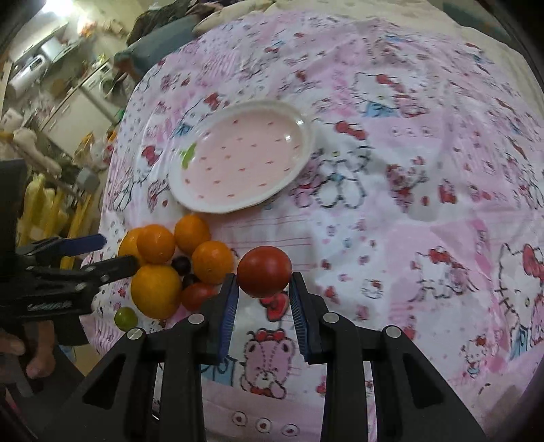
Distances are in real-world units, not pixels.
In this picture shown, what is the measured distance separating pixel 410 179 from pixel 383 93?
16.8cm

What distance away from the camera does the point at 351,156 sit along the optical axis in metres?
0.211

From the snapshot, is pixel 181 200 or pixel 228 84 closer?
pixel 181 200

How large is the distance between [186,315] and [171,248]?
73mm

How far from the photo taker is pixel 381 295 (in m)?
0.140

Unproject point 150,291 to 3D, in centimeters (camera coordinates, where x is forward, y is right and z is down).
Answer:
(17.5, -11.0, 6.3)

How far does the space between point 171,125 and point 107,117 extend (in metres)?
2.584

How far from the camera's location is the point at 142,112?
1.312 feet

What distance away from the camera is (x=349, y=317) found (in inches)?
5.70

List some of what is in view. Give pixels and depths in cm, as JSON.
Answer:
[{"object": "Hello Kitty cloth", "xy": [425, 204], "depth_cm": 17.3}, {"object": "red tomato", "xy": [264, 272], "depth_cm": 10.5}]

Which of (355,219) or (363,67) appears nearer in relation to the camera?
(355,219)

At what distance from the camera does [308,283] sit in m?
0.171

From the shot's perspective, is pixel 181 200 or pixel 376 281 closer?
pixel 376 281

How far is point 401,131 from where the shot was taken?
7.82 inches

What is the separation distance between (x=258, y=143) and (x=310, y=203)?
13.1 cm

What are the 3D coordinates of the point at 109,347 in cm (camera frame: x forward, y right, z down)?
(19.1, -20.7, 16.3)

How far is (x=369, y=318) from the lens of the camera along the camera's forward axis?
0.137 m

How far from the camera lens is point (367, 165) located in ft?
0.666
